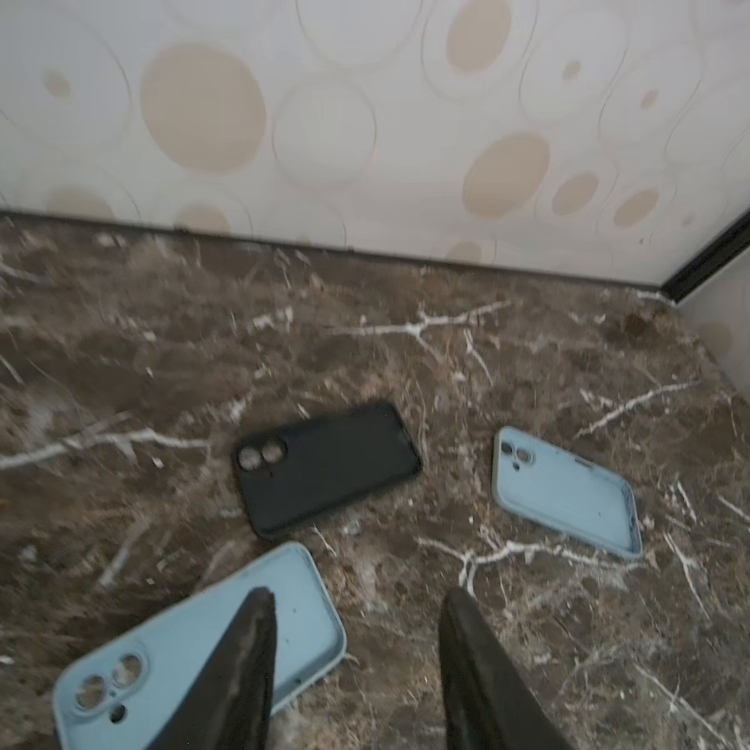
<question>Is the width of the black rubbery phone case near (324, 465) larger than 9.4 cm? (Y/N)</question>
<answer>N</answer>
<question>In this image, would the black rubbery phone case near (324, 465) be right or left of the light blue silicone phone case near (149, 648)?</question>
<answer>right</answer>
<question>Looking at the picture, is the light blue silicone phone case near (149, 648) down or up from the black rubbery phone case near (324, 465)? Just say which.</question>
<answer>down</answer>
